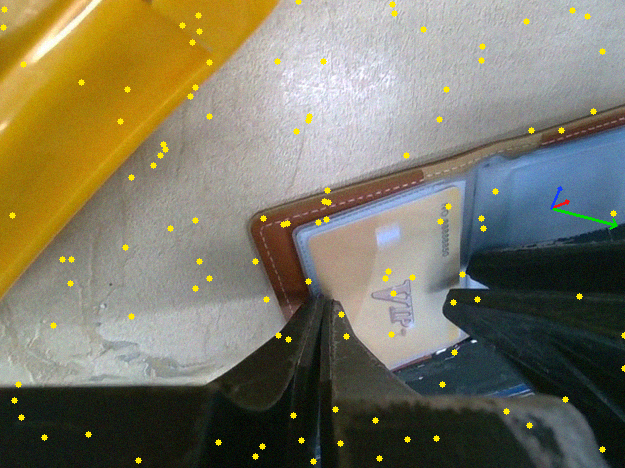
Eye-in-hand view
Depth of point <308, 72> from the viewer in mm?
111
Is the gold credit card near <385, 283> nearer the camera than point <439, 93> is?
No.
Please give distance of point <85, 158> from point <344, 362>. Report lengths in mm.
61
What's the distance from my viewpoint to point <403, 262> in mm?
150
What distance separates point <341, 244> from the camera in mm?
139
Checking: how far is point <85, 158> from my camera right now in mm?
74
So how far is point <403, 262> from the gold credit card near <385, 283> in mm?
11
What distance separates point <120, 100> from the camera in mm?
67
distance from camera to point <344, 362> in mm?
87
